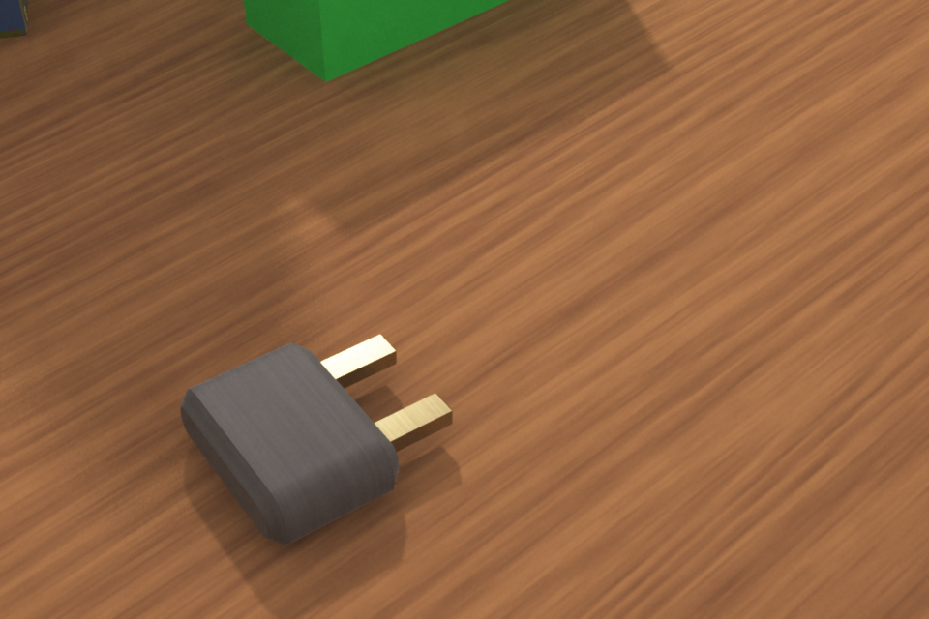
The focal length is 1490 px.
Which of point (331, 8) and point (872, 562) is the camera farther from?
point (331, 8)
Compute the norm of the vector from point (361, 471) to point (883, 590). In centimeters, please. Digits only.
10.4
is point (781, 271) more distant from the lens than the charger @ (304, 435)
Yes
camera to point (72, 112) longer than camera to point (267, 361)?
Yes
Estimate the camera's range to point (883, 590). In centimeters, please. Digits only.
28.6
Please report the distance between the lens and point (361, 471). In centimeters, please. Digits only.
29.4
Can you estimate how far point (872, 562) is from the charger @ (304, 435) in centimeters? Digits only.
11.5
